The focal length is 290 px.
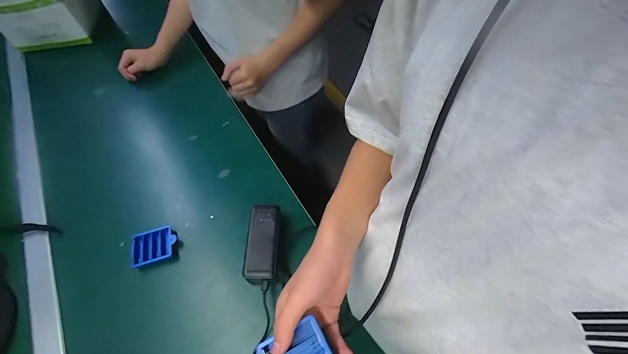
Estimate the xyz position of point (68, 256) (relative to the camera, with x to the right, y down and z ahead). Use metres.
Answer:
(-0.455, 0.147, 0.546)

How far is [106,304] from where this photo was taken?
496 millimetres

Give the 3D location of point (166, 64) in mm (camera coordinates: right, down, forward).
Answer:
(-401, -307, 801)

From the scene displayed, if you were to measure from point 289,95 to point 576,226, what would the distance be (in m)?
0.697

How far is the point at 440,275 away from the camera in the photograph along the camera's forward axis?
24.9 centimetres

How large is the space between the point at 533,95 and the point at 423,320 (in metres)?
0.217

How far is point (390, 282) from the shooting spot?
32.6 centimetres

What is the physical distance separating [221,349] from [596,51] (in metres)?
0.544

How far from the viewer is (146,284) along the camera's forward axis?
515 mm

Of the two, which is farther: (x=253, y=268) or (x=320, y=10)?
(x=320, y=10)

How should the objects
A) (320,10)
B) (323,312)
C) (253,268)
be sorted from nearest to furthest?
(323,312) < (253,268) < (320,10)

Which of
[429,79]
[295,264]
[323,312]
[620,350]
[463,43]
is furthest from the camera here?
[295,264]

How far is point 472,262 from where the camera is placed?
216 mm

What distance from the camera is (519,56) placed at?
173 mm

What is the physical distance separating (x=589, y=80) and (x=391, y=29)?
7.60 inches

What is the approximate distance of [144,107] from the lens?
0.825 meters

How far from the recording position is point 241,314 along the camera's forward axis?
488mm

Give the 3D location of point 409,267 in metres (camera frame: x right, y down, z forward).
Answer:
(0.096, 0.090, 0.294)

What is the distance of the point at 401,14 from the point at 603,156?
210mm

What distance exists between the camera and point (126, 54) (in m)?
0.723

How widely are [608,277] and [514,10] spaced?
15.4 centimetres

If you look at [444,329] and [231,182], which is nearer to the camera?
[444,329]

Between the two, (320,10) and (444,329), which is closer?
(444,329)
